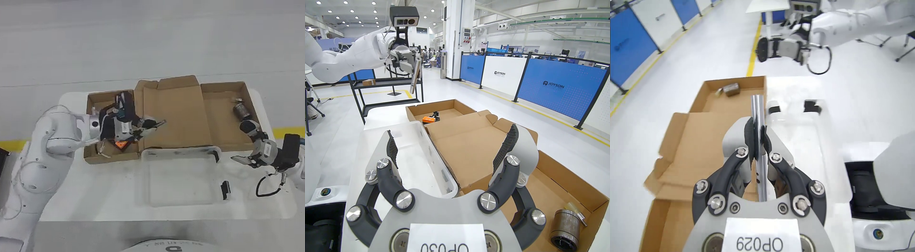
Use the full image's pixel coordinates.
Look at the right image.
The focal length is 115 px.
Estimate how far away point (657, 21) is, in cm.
247.8
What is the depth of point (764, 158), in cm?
13.3
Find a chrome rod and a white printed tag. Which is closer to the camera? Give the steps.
Chrome rod: at (758, 107), depth ~ 12.8 cm
White printed tag: at (758, 238), depth ~ 4.8 cm
Depths: 4.8 < 12.8
Closer to the camera: white printed tag
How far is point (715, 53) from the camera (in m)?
2.299
